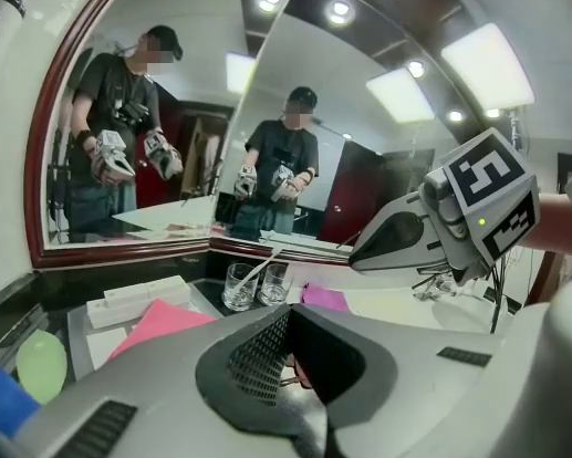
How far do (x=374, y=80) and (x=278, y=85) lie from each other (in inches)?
47.20

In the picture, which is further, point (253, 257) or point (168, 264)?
point (253, 257)

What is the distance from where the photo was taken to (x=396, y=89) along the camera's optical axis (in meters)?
0.653

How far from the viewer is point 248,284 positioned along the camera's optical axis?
37.0 centimetres

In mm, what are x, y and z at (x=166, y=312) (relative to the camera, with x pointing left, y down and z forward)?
(196, 139, 228)

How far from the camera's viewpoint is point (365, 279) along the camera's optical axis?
0.615 m

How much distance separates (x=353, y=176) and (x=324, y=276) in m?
1.775

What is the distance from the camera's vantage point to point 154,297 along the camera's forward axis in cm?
24.3

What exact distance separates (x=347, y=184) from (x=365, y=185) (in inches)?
10.88

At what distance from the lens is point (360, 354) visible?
0.054m

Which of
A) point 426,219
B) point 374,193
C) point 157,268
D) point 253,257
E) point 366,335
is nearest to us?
point 366,335

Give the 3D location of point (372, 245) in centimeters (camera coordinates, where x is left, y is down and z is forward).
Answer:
(-10.5, 2.0, 19.0)

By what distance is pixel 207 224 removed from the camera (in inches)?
16.02

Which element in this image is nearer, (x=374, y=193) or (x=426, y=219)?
(x=426, y=219)

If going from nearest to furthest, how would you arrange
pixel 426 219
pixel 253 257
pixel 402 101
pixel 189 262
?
pixel 426 219, pixel 189 262, pixel 253 257, pixel 402 101

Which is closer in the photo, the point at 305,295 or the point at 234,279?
the point at 234,279

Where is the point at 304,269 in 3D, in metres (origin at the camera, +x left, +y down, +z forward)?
(-0.059, 0.129, 0.522)

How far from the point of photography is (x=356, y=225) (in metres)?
2.124

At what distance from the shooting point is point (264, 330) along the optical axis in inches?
3.19

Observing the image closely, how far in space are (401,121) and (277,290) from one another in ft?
4.321

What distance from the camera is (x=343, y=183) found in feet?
6.386

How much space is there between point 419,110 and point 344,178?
124.1 centimetres

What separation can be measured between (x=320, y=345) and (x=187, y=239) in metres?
0.390
